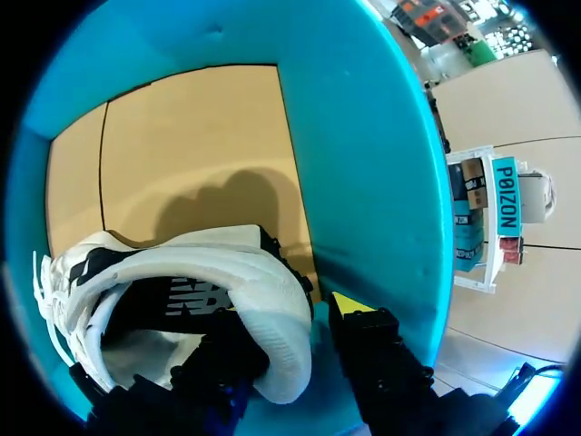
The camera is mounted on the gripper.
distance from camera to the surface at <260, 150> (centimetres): 16.4
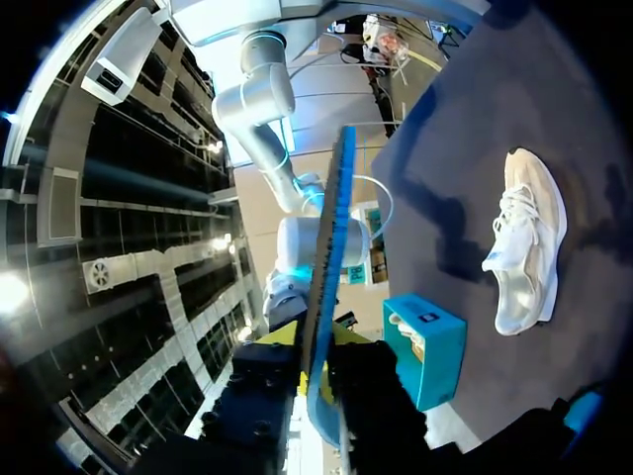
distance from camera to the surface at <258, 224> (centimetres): 231.4
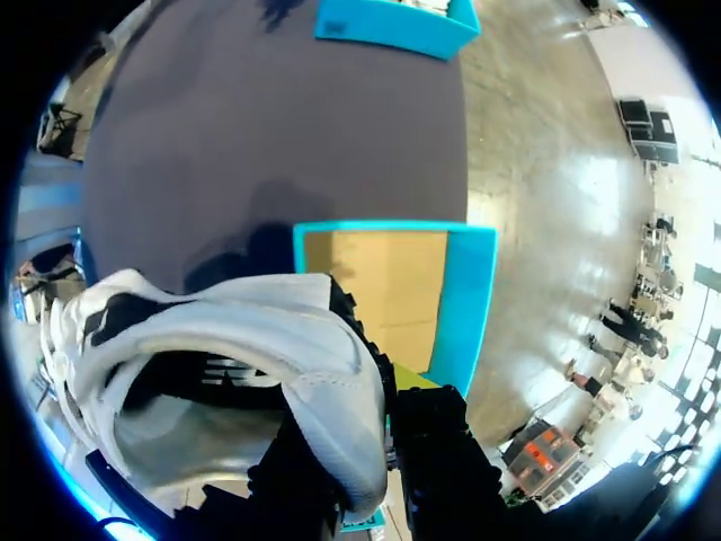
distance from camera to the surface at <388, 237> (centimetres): 43.3
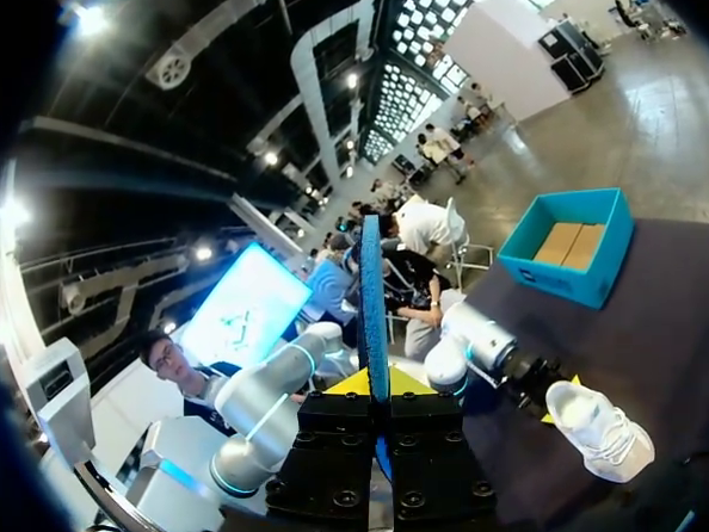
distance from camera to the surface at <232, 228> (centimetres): 633.7
